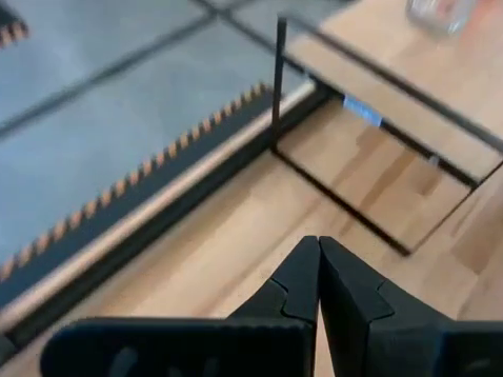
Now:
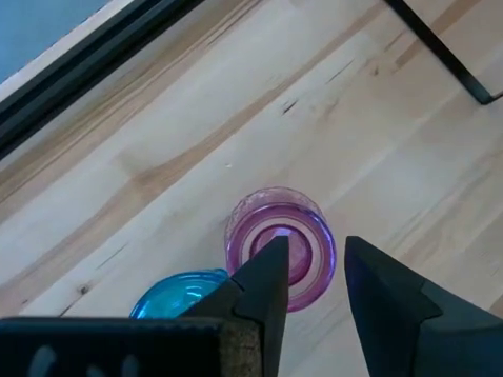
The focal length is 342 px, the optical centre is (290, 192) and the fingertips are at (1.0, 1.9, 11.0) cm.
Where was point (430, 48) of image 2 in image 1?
[361, 222]
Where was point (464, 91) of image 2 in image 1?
[390, 249]
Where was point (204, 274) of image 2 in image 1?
out of view
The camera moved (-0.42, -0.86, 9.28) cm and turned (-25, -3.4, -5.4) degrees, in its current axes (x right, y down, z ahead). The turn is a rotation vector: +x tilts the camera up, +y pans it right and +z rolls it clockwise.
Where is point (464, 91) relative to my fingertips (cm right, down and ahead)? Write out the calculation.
Match in image 1: (390, 249)
Lens distortion: small
With the camera's turn undone = (390, 249) rotated by (25, 3.4, 5.4) degrees = (416, 108)
Disparity in x = 416 − 464 = -48 px
Pixels from centre = 416 − 290 = 126 px
Depth = (focal length × move right − pixels from centre × move ahead) ÷ disparity = (342 × (-0.42) − 126 × 9.28) ÷ (-48) = (-143.64 − 1169.28) ÷ (-48) = -1312.92 ÷ (-48) = 27.4 cm
Right of the camera ≈ 14.1 cm
Down from the camera ≈ -8.2 cm
From the fingertips = (right, down, depth) − fingertips = (14.1, -8.2, 27.4) − (1.0, 1.9, 11.0) = (13.1, -10.1, 16.4) cm
Between the fingers? no
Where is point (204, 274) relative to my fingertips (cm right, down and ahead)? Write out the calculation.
Match in image 1: out of view, so can't triangulate
Depth ≈ 17.3 cm
Right of the camera = (x − centre x) × depth ÷ focal length = (204 − 290) × 17.3 ÷ 342 = -4.4 cm
Down from the camera = (y − centre y) × depth ÷ focal length = (274 − 192) × 17.3 ÷ 342 = 4.1 cm
From the fingertips = (right, down, depth) − fingertips = (-4.4, 4.1, 17.3) − (1.0, 1.9, 11.0) = (-5.4, 2.2, 6.3) cm
Between the fingers? no
